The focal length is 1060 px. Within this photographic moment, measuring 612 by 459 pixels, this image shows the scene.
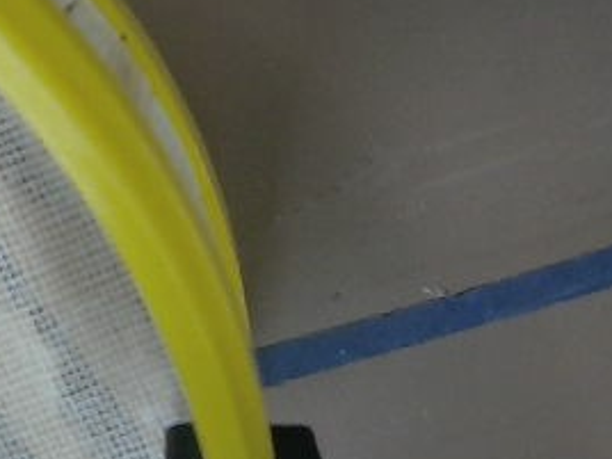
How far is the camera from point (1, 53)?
106 mm

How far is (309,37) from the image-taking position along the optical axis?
0.239m

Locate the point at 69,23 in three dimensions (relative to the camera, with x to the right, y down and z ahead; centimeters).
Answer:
(-2.5, -2.2, 11.2)

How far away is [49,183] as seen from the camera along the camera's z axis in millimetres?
144

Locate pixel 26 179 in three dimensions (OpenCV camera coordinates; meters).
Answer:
(-0.038, -0.007, 0.144)

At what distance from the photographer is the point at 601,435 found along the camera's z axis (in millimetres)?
279

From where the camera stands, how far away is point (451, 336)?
0.872 feet

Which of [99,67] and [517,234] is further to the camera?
[517,234]

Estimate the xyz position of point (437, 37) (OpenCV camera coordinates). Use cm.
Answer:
(2.9, -4.3, 24.2)

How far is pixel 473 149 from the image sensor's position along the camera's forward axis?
25.2 centimetres

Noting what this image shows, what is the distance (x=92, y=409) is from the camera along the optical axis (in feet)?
0.515

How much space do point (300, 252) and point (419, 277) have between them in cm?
2.9

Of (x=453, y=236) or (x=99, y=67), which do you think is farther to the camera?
(x=453, y=236)

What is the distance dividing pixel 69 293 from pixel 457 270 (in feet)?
0.427

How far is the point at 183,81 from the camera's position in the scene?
0.779 feet

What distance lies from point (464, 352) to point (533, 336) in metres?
0.017

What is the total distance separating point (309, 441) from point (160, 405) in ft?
0.071

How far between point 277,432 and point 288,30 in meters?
0.108

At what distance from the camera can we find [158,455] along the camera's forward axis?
15.9cm

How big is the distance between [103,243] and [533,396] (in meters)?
0.155
